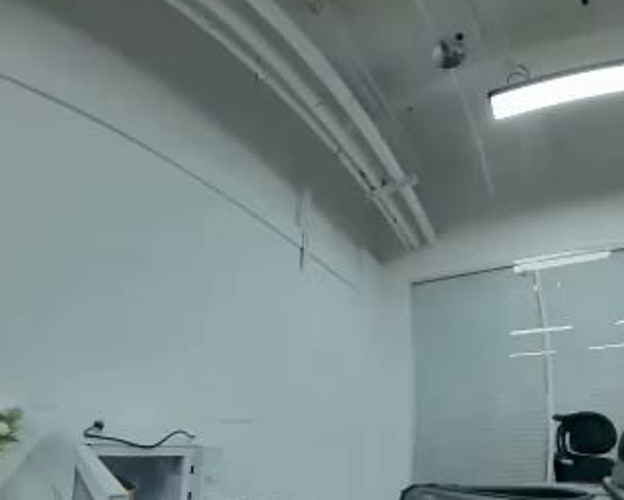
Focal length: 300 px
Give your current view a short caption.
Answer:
Tilted view of an office wall and ceiling
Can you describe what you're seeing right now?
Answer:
I see the upper part of an office-like room with a pale wall, pipes along the ceiling, a bright light, glass panels with reflections, a black chair and an open white box-like cabinet with a black cord on top.
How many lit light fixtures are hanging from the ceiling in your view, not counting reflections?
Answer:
Just one.
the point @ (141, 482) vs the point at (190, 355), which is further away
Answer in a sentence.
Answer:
The point at (190, 355) is deeper.
